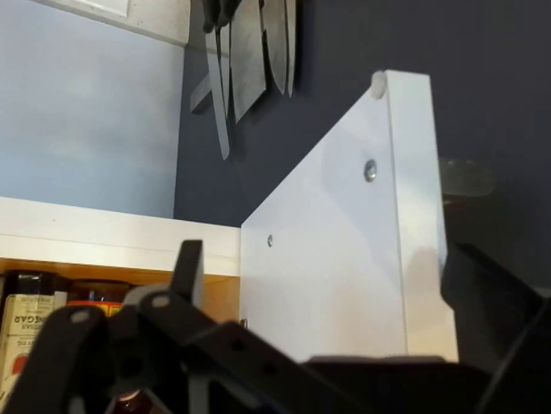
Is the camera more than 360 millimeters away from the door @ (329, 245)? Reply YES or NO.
NO.
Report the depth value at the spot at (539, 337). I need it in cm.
10 centimeters.
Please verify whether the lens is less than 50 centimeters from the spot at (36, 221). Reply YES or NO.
YES.
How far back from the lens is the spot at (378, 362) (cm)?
10 centimeters.
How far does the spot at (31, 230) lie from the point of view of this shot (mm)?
353 millimeters.
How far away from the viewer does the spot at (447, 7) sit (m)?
0.31 meters.
